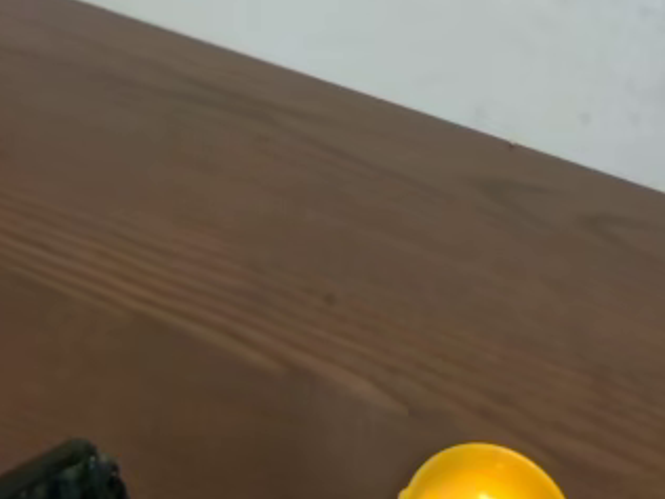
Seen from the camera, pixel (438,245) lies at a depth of 0.432 m.
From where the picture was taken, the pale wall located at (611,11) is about 0.506 m away.
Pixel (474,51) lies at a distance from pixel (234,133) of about 0.211 m.
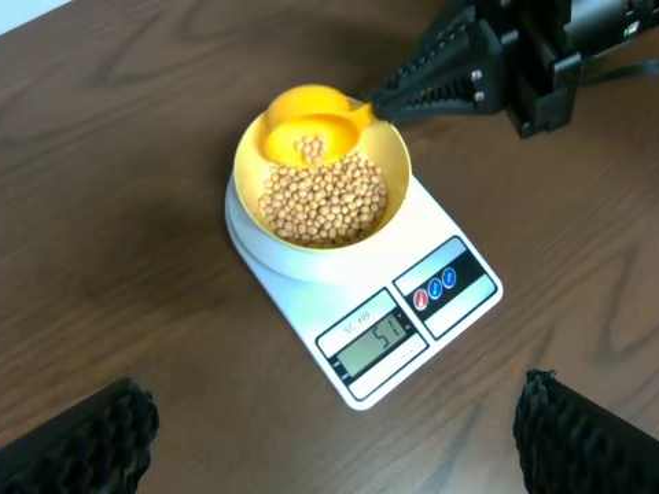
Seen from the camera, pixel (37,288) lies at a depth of 0.351 m.
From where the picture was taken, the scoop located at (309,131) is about 0.290 m away.
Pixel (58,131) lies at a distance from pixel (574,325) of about 0.473 m.
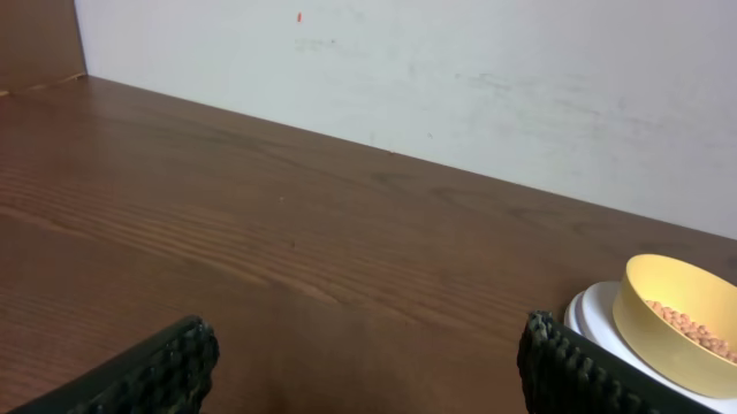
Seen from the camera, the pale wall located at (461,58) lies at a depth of 0.526 m.
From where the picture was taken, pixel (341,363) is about 0.270 m away.
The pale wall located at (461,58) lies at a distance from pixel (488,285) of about 0.326 m.
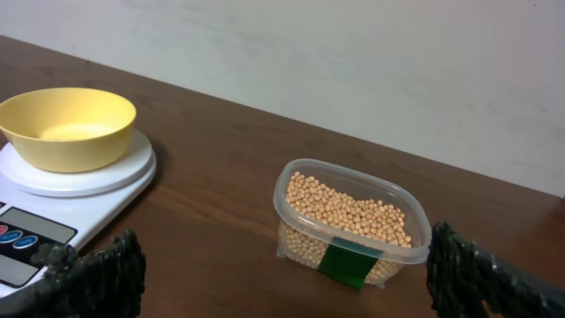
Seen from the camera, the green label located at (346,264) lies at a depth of 0.275 m.
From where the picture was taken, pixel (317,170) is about 0.340 m away.
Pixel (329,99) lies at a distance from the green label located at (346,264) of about 0.378 m.
